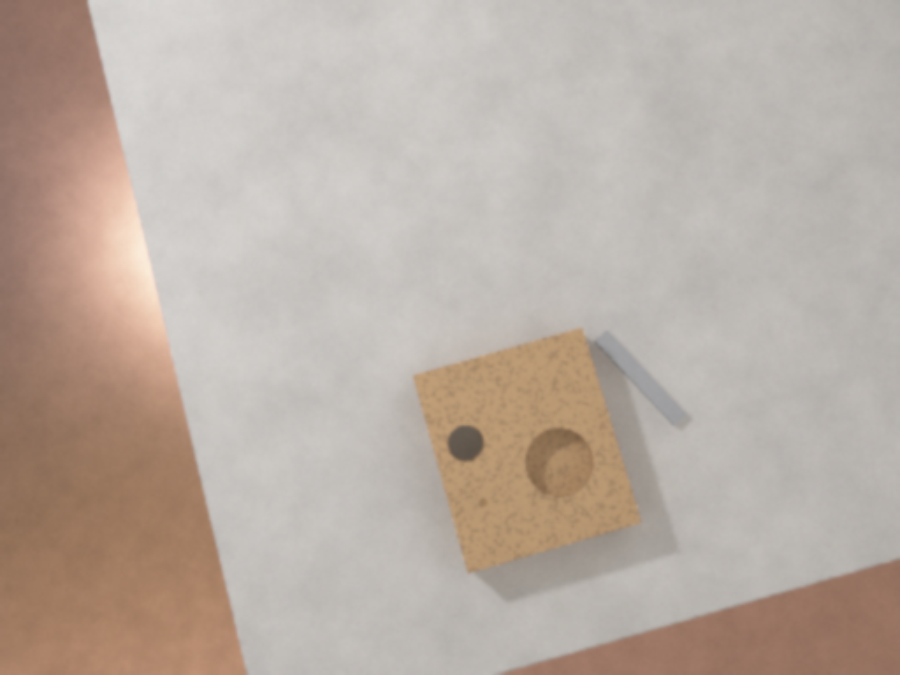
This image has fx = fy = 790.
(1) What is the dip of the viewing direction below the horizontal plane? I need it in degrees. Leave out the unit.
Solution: 83
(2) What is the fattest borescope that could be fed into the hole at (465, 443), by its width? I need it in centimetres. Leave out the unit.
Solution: 2.8
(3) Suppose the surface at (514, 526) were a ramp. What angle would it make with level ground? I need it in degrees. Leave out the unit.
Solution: 0
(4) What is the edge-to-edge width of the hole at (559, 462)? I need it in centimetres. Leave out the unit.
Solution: 5.2
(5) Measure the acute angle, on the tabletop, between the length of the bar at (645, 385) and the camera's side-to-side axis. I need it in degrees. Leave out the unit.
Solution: 48
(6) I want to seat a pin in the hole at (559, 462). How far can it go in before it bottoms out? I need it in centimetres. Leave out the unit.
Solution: 1.4
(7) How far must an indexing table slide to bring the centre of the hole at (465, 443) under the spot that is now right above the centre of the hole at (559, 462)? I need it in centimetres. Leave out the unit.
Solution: 7.2
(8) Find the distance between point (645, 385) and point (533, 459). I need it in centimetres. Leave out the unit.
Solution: 10.8
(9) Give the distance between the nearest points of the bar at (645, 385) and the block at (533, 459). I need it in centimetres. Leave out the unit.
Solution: 1.1
